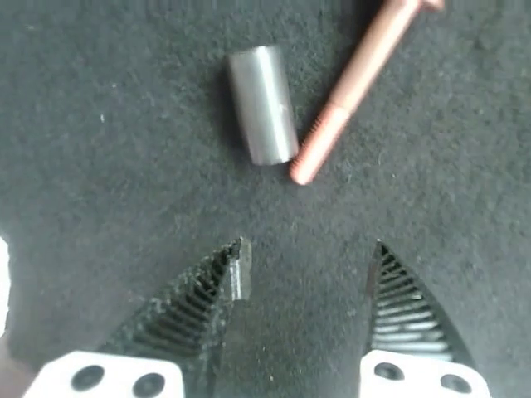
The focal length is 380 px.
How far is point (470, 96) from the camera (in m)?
0.134
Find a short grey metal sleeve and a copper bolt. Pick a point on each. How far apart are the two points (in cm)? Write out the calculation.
Short grey metal sleeve: pixel (259, 80), depth ≈ 12.3 cm
Copper bolt: pixel (397, 14), depth ≈ 11.9 cm
Difference across the image ≈ 4.8 cm
Depth difference = 12.3 − 11.9 = 0.4 cm
Distance = √(difference across the image² + depth difference²) = √(4.8² + 0.4²) = 4.8 cm
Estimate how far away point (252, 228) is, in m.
0.154
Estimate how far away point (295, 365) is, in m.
0.178
